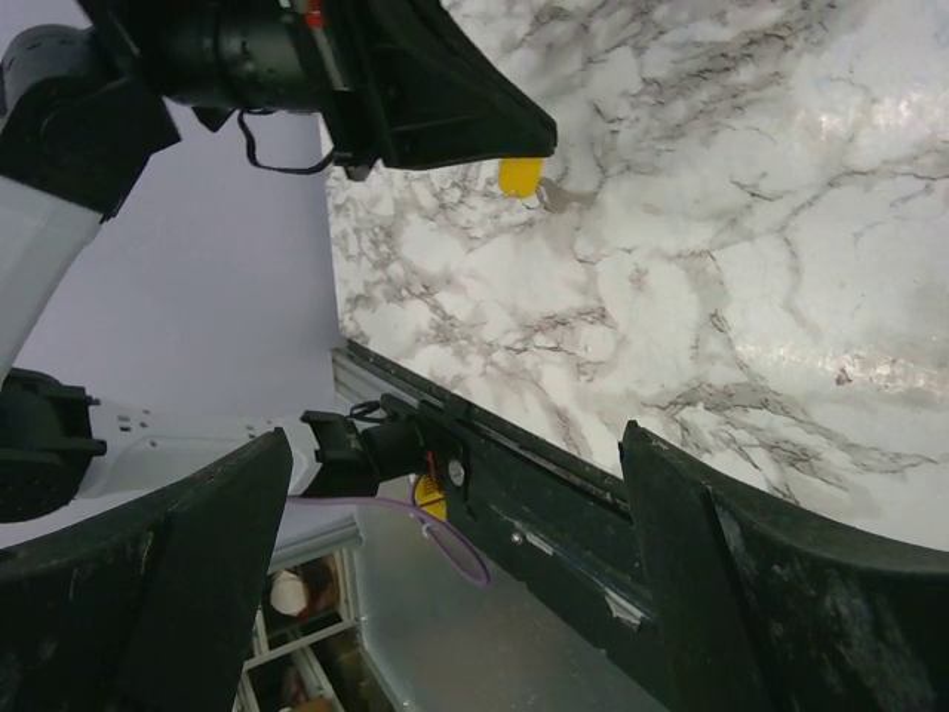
[request] Relative to the hand, does the yellow-orange tag at (519, 178) fall on the left or right?
[reply] right
[request] how far is the yellow-orange tag at (519, 178) in front of gripper along the direction its pointing
Use meters.
[reply] 0.192
